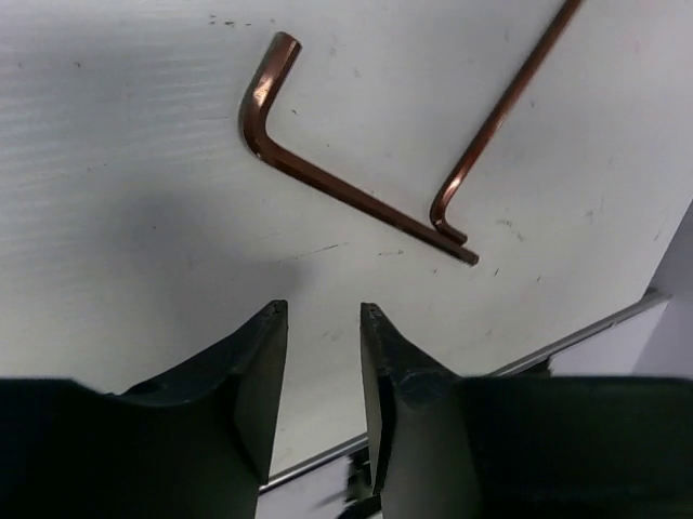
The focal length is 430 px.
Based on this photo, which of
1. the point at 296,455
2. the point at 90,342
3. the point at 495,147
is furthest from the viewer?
the point at 296,455

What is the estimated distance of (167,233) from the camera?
0.153 m

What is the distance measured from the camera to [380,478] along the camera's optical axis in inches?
3.87

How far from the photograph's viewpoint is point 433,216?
213 mm

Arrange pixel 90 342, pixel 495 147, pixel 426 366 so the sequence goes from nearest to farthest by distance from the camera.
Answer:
1. pixel 426 366
2. pixel 90 342
3. pixel 495 147

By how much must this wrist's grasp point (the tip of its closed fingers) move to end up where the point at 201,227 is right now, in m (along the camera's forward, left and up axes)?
(0.009, 0.046, 0.030)

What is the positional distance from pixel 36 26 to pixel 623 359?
0.566 metres

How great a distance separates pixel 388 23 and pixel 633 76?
6.74 inches

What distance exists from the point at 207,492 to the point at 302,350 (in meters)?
0.148

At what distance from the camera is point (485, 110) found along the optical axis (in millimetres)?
197

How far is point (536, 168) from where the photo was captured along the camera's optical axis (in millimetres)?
236

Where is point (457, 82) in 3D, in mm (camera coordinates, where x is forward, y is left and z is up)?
(181, -51, 78)

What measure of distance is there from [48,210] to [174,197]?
3.8 centimetres

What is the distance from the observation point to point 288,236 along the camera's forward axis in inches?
7.07

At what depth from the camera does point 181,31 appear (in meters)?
0.125

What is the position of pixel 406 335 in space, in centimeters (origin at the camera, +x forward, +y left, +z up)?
(25.6, -4.1, -4.3)

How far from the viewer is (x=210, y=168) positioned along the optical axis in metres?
0.149

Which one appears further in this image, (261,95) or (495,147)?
(495,147)

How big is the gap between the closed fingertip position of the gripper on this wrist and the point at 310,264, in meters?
0.047

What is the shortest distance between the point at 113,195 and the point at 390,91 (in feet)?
0.358

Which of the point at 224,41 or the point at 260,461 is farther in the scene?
the point at 224,41

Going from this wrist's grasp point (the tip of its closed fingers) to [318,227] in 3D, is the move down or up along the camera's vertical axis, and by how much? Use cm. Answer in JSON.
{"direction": "up", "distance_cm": 3.2}

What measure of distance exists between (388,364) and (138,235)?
10.5cm

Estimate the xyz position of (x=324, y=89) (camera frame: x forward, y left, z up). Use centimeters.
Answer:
(15.5, 0.5, 6.4)

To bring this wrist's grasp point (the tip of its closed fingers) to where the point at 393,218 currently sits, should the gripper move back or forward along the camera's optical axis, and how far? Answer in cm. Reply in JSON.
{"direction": "forward", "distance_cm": 4.7}

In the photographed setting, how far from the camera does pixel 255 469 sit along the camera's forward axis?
10.5 cm

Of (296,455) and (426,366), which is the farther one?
(296,455)
